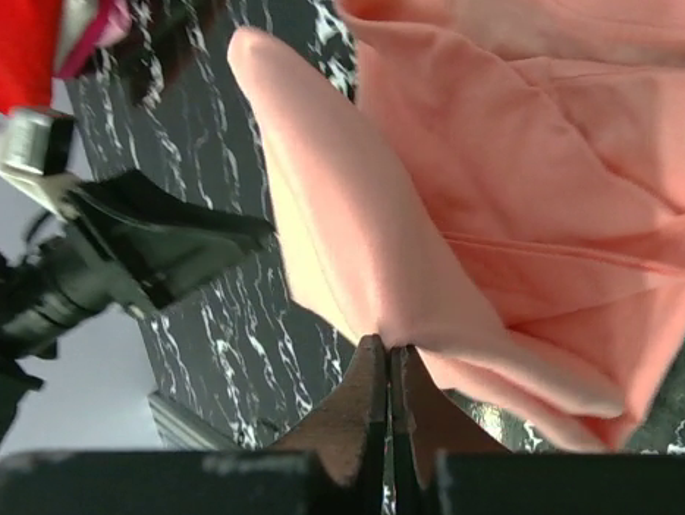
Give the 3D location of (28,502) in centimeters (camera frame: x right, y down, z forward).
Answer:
(-1.8, 1.4, 3.4)

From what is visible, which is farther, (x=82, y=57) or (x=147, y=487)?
(x=82, y=57)

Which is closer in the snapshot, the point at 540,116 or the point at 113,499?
the point at 113,499

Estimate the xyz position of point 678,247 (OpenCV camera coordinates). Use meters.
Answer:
(0.136, -0.004, 0.221)

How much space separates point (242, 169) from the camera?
493 mm

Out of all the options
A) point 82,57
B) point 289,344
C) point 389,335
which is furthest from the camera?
point 82,57

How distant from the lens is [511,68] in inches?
9.76

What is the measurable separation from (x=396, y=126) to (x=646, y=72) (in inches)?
4.26

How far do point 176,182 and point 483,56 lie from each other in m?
0.41

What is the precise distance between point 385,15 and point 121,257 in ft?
0.73

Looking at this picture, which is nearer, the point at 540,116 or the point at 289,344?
the point at 540,116

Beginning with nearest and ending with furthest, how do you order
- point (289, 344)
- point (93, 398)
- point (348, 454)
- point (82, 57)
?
point (348, 454), point (289, 344), point (82, 57), point (93, 398)

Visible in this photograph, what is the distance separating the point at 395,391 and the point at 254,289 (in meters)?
0.46

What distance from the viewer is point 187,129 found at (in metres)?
0.54

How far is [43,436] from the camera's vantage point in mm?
834

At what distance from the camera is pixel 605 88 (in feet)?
0.74

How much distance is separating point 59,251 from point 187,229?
87mm

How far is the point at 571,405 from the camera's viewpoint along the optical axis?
0.752ft

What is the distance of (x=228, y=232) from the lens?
15.76 inches

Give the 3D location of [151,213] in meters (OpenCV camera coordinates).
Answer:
(-0.128, -0.029, 0.401)

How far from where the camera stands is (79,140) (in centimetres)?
75.1

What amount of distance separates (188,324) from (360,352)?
609 millimetres

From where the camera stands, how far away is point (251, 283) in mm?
552
